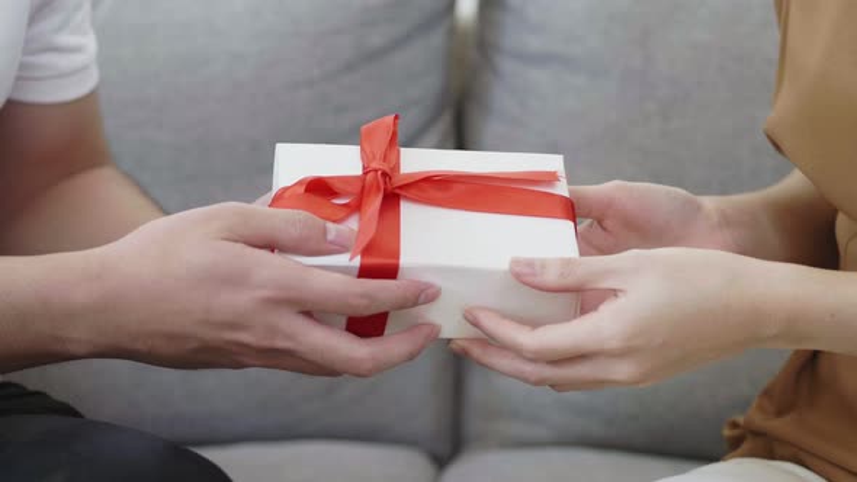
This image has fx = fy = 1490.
Query: How far off is the point at (417, 278) from whoever took this picture?
a. 40cm
b. 75cm
Result: b
Query: Could you tell me how far apart the white gift box at pixel (453, 237) and the red ribbon at pixel (413, 188) really are?
a. 4cm
b. 2cm
Result: a
Query: From the camera's point of view, is the point at (513, 397) or the white gift box at pixel (453, 237) farther away?
a. the point at (513, 397)
b. the white gift box at pixel (453, 237)
Result: a
Query: Which sits further from the lens, the red ribbon at pixel (413, 188) or the point at (695, 87)?
a. the red ribbon at pixel (413, 188)
b. the point at (695, 87)
Result: b
Query: In this picture, how far from the camera is the point at (818, 247)?
a. 90cm
b. 47cm
Result: a
